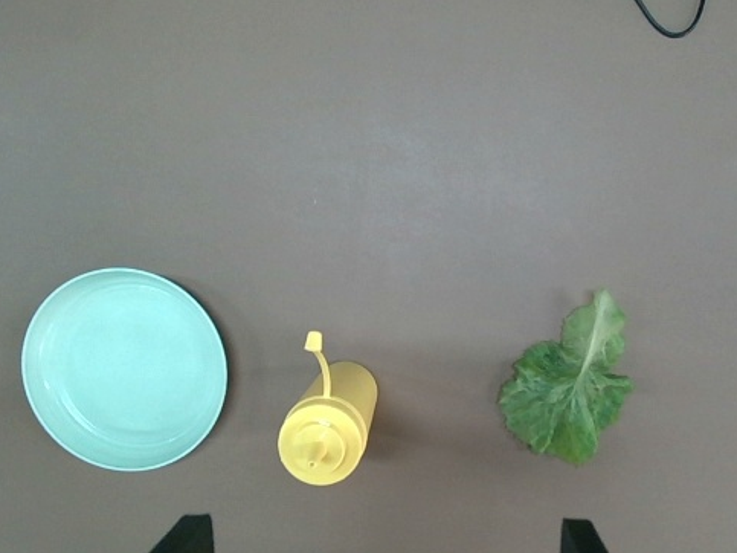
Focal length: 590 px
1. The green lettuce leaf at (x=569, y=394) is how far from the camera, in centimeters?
Roughly 57.2 cm.
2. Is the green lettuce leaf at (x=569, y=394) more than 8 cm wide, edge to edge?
Yes.
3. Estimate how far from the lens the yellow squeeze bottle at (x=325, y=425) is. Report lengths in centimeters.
41.6 cm.
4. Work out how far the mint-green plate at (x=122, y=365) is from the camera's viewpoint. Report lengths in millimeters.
Maybe 580 mm.
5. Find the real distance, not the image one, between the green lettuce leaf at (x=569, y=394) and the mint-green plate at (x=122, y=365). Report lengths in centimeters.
It's about 44.0 cm.
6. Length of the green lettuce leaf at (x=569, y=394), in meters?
About 0.161 m, I think.
